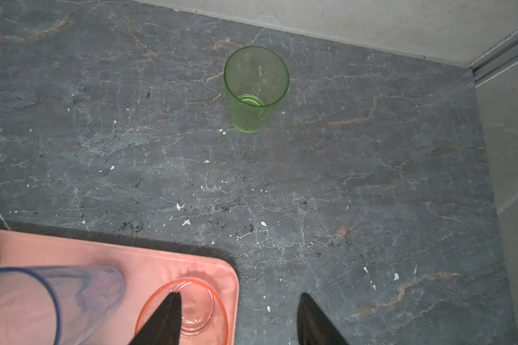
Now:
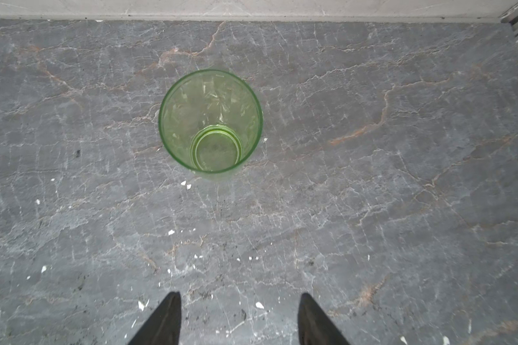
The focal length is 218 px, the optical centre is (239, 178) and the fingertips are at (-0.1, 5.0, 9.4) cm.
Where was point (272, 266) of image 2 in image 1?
[276, 199]
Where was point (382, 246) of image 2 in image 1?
[358, 202]
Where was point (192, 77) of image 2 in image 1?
[248, 49]
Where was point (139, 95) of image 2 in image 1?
[197, 65]
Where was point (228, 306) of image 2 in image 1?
[241, 219]
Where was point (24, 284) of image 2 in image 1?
[97, 175]
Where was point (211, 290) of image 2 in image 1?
[230, 206]
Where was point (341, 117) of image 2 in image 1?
[340, 108]
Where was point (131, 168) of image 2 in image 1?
[184, 112]
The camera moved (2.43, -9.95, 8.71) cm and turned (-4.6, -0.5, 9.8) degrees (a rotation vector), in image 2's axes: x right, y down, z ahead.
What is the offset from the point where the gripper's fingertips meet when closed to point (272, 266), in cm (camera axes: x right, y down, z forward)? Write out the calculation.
Match in image 1: (276, 199)
Lens distortion: small
Corrected for the turn = (276, 199) rotated by (4.6, 0.5, -9.8) degrees = (279, 175)
Disparity in y = 175 - 266 = -91 px
Pixels from centre = 175 - 178 = -3 px
Depth = (focal length * move down - pixels from centre * move ahead) / disparity = (218 * (-9.95) - (-3) * 8.71) / (-91) = (-2169.1 - (-26.13)) / (-91) = -2142.97 / (-91) = 23.5 cm
Right of the camera: about 3.6 cm
Down from the camera: about 9.0 cm
Offset = (right, down, depth) - fingertips = (3.6, 9.0, 23.5) - (-0.1, 5.0, 9.4) = (3.7, 4.0, 14.1) cm
Between the fingers? no
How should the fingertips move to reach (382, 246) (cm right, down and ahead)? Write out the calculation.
Match in image 1: (358, 202)
Lens distortion: small
Corrected for the turn = (358, 202) rotated by (4.6, 0.5, -9.8) degrees = (361, 164)
Disparity in y = 164 - 246 = -82 px
Pixels from centre = 164 - 178 = -14 px
Depth = (focal length * move down - pixels from centre * move ahead) / disparity = (218 * (-9.95) - (-14) * 8.71) / (-82) = (-2169.1 - (-121.94)) / (-82) = -2047.16 / (-82) = 25.0 cm
Right of the camera: about 16.6 cm
Down from the camera: about 7.4 cm
Offset = (right, down, depth) - fingertips = (16.6, 7.4, 25.0) - (-0.1, 5.0, 9.4) = (16.7, 2.4, 15.6) cm
Between the fingers? no
